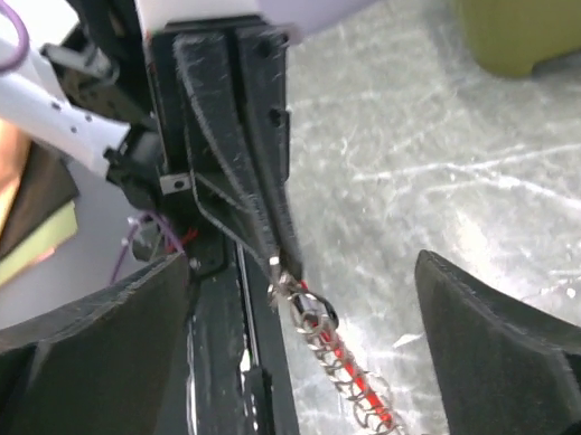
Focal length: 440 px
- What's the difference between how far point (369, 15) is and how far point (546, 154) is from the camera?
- 23.8 centimetres
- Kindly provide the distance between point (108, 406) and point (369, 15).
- 67.7 centimetres
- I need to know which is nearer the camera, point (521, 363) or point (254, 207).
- point (521, 363)
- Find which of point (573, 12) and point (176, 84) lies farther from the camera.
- point (573, 12)
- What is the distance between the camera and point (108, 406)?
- 9.7 centimetres
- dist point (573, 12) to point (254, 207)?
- 39.3 centimetres
